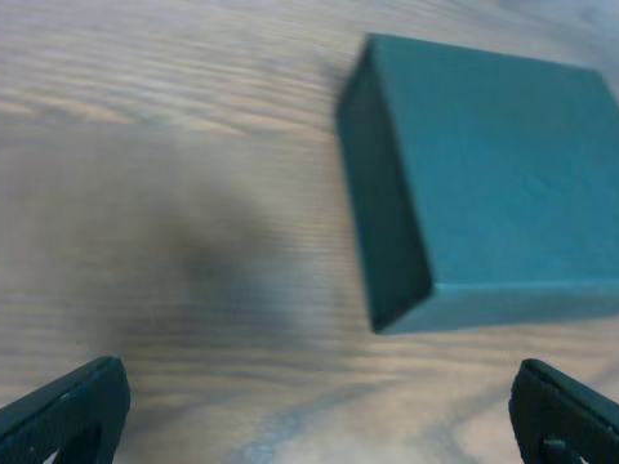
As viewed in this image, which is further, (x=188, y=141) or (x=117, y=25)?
(x=117, y=25)

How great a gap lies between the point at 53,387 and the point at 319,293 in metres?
0.202

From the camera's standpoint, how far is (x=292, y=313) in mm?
260

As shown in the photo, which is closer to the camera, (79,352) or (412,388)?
(79,352)

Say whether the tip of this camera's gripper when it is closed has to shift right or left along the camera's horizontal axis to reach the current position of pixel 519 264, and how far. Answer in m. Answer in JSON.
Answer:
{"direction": "right", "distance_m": 0.109}

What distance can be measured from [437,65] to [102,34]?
25.4cm

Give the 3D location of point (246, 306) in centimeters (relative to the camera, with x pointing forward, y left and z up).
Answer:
(25.5, 3.8, -4.5)

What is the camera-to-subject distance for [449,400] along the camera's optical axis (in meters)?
0.260

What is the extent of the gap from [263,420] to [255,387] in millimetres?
18

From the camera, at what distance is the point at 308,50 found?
14.82 inches

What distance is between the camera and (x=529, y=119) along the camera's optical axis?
27.4 centimetres

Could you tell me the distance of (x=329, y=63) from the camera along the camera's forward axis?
37.5 centimetres

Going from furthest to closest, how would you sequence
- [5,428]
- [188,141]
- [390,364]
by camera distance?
[188,141], [390,364], [5,428]

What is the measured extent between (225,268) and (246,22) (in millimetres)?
236

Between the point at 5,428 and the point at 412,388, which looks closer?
the point at 5,428

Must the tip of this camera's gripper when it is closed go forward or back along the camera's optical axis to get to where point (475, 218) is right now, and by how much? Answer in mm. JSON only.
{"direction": "forward", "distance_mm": 127}

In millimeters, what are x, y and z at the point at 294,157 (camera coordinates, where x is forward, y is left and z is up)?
(317, 11, 56)

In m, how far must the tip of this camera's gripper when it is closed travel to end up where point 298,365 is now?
0.158

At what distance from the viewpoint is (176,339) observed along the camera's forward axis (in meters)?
0.236

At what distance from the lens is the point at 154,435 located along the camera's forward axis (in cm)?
21.3

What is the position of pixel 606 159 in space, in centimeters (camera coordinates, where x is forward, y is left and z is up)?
(27.7, -20.1, 4.9)

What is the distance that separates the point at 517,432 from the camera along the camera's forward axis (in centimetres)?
9.2

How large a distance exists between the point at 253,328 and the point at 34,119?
0.199 m

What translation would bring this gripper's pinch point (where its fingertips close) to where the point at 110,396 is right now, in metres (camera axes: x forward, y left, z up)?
(-0.006, 0.043, -0.001)

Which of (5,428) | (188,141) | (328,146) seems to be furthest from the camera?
(328,146)

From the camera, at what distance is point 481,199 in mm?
230

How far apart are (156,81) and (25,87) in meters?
0.085
